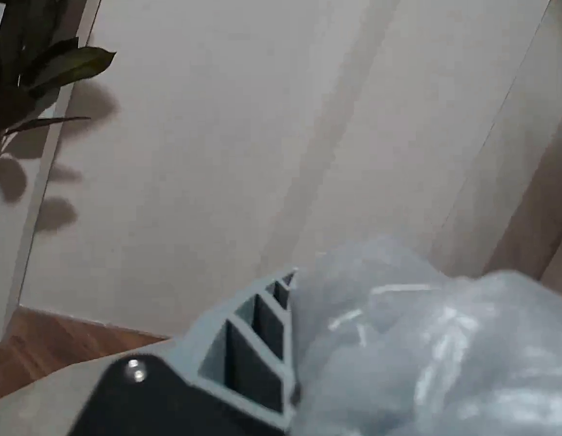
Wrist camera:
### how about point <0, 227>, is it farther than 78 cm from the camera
yes

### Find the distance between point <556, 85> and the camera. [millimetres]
about 1707 mm

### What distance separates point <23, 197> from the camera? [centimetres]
about 132.6 cm

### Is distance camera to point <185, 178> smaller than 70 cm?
no

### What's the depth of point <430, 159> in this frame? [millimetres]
about 1525 mm

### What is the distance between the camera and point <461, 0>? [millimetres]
about 1301 mm

